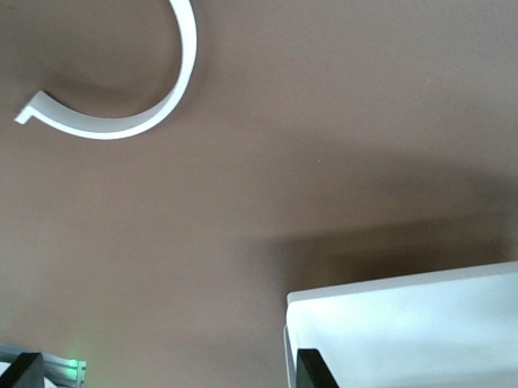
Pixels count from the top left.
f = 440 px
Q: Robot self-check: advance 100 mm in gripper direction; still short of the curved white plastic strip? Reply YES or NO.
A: YES.
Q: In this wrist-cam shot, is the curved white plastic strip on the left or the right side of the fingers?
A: left
